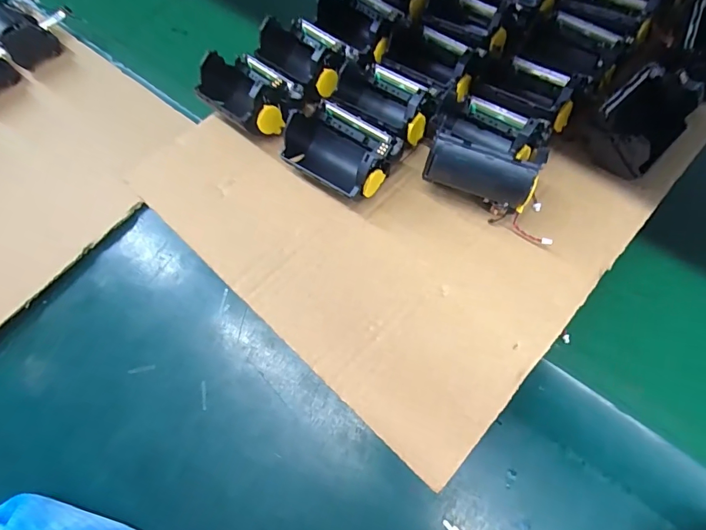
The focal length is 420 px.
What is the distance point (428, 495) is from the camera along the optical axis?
267mm

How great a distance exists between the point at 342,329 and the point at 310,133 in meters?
0.145

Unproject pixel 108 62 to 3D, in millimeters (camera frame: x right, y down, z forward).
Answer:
(-237, -196, 410)

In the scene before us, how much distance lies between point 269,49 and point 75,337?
266mm

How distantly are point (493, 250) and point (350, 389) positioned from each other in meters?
0.130

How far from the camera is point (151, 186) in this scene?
0.997 feet

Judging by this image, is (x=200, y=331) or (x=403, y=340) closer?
(x=403, y=340)

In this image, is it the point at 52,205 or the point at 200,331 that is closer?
the point at 200,331

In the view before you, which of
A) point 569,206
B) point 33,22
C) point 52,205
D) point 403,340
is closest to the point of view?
point 403,340

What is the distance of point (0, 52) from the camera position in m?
0.389

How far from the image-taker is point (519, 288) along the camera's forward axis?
0.879ft

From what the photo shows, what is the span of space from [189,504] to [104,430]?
0.080 meters

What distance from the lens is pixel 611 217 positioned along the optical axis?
0.949 ft

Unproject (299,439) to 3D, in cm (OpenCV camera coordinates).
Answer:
(-3.6, 11.6, 28.2)

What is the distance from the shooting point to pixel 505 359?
0.821 ft

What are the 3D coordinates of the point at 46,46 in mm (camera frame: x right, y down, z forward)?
(-288, -205, 398)

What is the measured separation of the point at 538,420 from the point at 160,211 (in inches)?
11.42

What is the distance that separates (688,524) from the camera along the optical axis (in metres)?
0.251

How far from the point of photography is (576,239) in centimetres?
28.1

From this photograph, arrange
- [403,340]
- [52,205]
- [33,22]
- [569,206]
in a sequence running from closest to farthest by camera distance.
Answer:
1. [403,340]
2. [569,206]
3. [33,22]
4. [52,205]

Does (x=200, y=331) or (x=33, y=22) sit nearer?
(x=200, y=331)

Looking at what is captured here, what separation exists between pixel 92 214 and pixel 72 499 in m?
0.354

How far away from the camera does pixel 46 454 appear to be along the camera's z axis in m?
0.294
